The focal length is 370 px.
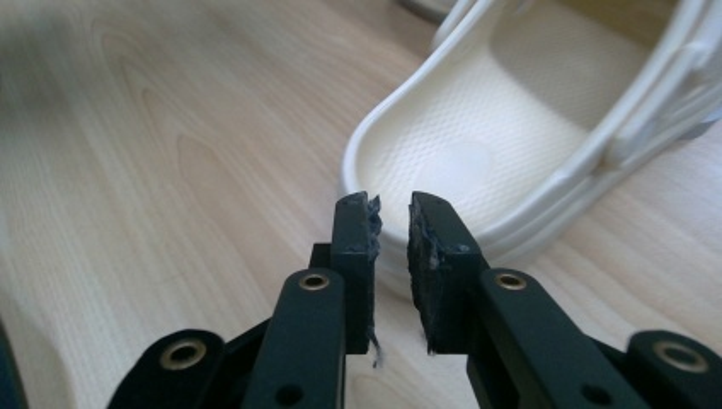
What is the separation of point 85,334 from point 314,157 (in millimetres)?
138

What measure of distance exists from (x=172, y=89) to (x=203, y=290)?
0.15 metres

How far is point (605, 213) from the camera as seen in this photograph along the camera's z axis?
17.6 centimetres

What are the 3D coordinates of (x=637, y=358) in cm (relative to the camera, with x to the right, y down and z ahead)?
(4.0, 2.2, 5.3)

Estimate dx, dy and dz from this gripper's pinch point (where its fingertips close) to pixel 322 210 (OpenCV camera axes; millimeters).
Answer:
(-28, -3, 79)

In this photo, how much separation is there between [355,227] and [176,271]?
0.14 meters

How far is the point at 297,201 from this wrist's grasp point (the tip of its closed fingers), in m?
0.09

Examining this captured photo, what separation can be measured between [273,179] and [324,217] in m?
0.04

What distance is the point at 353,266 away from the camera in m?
0.07

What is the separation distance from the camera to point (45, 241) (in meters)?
0.20

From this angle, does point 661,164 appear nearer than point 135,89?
Yes

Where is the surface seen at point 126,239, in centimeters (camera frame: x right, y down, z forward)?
(-12.2, 1.8, 19.3)

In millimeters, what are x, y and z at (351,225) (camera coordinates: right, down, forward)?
(-2, 5, 84)

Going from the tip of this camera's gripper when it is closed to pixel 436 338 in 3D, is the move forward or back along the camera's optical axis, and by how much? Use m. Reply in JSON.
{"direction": "back", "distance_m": 0.035}

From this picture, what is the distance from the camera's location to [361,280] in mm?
74

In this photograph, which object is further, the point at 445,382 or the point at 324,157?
the point at 324,157

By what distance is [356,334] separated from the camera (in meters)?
0.08

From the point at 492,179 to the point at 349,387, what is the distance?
106 mm

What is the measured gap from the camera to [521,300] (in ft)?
0.21

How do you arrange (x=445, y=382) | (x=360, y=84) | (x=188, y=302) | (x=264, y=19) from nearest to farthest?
(x=445, y=382), (x=188, y=302), (x=360, y=84), (x=264, y=19)

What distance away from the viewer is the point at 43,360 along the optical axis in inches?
6.44

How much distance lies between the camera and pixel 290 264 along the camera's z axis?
0.580 feet

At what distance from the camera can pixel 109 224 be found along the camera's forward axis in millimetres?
199

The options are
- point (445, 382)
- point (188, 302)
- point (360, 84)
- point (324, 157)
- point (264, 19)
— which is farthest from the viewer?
point (264, 19)

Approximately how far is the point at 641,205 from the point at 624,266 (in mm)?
36

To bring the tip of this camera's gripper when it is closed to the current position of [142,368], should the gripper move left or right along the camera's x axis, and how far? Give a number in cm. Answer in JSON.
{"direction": "left", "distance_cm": 4.0}

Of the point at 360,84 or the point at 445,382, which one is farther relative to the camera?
the point at 360,84
